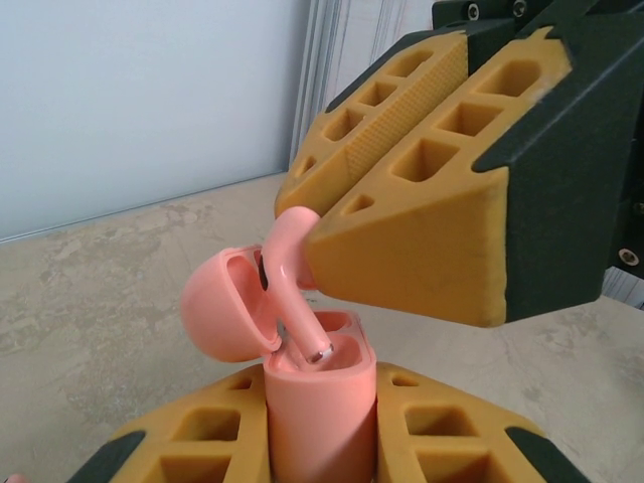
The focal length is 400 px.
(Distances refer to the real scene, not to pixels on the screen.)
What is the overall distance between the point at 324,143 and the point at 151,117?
678 mm

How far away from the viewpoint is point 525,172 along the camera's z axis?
0.064 meters

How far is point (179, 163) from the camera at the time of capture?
769 mm

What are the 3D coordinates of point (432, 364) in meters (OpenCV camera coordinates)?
(0.121, 0.131, 0.418)

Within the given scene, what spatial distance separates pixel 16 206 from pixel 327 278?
65.7 centimetres

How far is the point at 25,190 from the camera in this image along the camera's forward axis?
0.568 metres

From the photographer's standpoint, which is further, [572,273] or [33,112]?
[33,112]

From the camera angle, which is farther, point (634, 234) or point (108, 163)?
point (108, 163)

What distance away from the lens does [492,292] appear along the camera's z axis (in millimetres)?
73

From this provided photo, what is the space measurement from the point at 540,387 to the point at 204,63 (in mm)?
728

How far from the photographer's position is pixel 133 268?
1.587 ft

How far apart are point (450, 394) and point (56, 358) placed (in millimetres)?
380

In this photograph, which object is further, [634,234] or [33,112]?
[33,112]

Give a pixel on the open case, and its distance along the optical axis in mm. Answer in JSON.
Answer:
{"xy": [317, 403], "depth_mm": 66}

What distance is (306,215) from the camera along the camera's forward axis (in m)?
0.084

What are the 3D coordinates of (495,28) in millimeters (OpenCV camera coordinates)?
(46, -55, 102)

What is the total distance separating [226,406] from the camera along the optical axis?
0.239 ft

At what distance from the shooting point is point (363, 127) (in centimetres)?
9.6
